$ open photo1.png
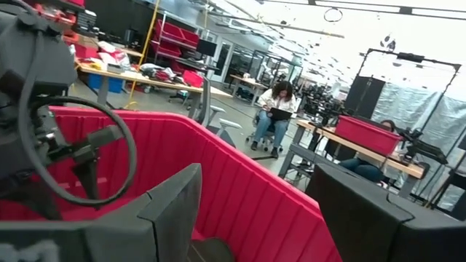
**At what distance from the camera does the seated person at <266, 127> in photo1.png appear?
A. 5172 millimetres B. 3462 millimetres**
B. 3462 millimetres

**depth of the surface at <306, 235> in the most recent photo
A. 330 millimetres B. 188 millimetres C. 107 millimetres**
A. 330 millimetres

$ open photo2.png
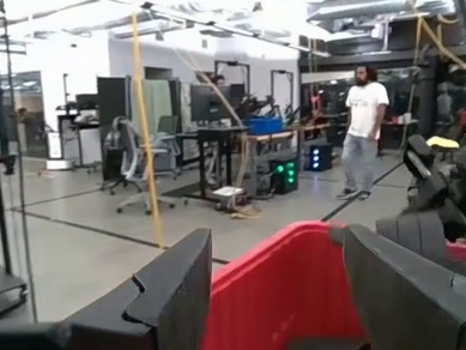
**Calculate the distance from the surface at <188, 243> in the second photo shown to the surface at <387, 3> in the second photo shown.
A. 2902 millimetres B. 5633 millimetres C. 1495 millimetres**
B. 5633 millimetres

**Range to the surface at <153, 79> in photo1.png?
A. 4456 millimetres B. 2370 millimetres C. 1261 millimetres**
B. 2370 millimetres

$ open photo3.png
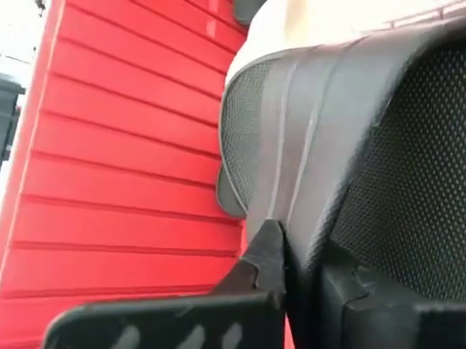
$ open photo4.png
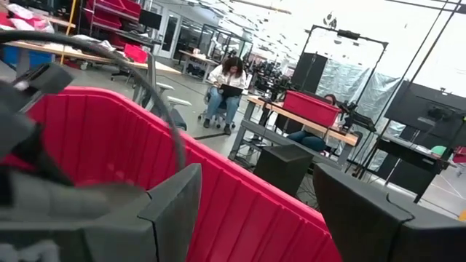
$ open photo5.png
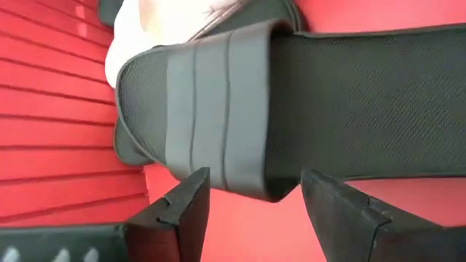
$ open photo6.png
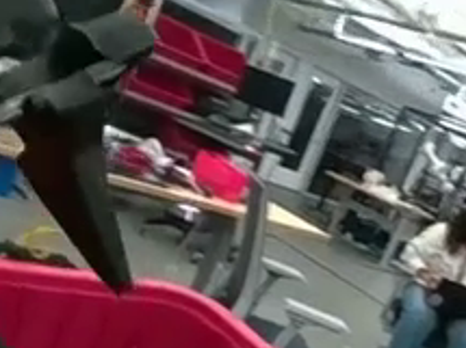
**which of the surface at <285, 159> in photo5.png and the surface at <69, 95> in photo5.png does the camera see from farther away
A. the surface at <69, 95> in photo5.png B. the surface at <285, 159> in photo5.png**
A. the surface at <69, 95> in photo5.png

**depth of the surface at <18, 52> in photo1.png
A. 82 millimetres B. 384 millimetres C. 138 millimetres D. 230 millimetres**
D. 230 millimetres

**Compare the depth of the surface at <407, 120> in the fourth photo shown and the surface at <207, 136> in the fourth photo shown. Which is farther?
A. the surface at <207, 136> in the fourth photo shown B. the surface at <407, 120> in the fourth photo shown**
A. the surface at <207, 136> in the fourth photo shown

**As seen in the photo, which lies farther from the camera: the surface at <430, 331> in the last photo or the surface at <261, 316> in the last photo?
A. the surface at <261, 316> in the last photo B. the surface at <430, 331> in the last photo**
B. the surface at <430, 331> in the last photo

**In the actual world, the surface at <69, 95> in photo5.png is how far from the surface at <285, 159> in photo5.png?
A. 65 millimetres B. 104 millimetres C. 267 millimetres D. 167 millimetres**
C. 267 millimetres

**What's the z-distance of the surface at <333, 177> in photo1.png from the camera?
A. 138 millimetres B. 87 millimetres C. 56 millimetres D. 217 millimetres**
B. 87 millimetres

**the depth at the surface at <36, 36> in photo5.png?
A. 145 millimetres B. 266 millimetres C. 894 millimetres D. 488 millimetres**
B. 266 millimetres

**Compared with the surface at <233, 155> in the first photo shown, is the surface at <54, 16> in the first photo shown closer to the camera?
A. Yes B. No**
B. No

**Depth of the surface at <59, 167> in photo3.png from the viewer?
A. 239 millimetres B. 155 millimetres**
A. 239 millimetres

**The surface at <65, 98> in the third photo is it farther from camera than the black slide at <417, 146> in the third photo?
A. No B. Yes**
B. Yes

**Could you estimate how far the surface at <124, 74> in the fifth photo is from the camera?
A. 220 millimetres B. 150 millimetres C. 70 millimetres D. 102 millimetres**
A. 220 millimetres

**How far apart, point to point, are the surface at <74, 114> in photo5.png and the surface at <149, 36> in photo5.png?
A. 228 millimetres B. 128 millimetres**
B. 128 millimetres

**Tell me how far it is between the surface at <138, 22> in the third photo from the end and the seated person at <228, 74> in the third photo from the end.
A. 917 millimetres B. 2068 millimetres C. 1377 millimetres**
B. 2068 millimetres

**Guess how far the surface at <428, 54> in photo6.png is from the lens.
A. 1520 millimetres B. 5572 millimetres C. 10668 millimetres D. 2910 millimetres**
B. 5572 millimetres

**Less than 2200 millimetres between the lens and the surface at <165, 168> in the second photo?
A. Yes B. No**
B. No

